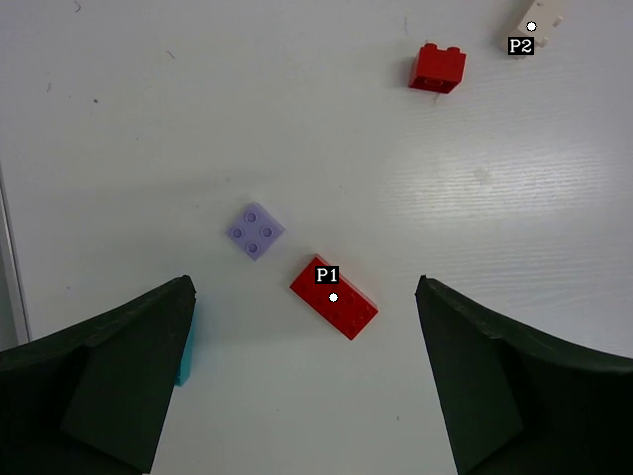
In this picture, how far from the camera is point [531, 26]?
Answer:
26 cm.
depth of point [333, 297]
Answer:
29 cm.
